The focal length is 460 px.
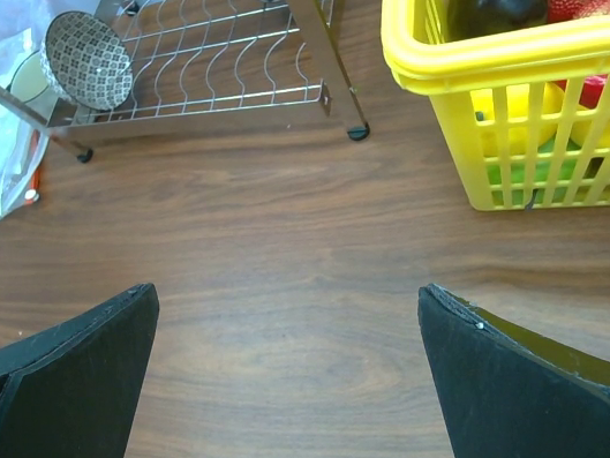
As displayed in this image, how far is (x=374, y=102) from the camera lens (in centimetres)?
48.4

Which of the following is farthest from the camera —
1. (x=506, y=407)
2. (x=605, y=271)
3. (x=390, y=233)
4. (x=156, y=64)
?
(x=156, y=64)

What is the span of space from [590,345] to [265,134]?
0.370 m

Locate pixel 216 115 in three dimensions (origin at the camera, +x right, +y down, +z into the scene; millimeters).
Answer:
(-92, -117, 469)

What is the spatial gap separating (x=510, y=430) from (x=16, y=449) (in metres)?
0.089

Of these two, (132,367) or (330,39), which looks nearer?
(132,367)

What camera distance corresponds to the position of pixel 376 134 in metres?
0.469

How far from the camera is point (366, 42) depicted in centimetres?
51.6

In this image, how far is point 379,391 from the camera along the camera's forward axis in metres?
0.377

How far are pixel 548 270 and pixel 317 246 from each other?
0.200m

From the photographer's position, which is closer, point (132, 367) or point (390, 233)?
point (132, 367)

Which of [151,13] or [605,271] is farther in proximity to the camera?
[151,13]

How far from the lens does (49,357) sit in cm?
8.4

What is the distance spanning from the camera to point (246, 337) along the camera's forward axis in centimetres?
43.7

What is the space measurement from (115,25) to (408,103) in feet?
1.561

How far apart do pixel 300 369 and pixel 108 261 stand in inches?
10.95

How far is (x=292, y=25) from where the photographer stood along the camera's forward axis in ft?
1.843

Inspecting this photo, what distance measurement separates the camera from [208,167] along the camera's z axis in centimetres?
53.3

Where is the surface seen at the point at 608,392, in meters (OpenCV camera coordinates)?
(0.042, 0.023, 0.063)

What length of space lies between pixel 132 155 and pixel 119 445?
52.8cm

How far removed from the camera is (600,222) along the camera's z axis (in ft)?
1.203

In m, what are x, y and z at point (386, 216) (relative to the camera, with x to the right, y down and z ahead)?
(0.077, -0.012, 0.432)

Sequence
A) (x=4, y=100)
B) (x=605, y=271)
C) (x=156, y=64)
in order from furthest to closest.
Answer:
1. (x=156, y=64)
2. (x=4, y=100)
3. (x=605, y=271)
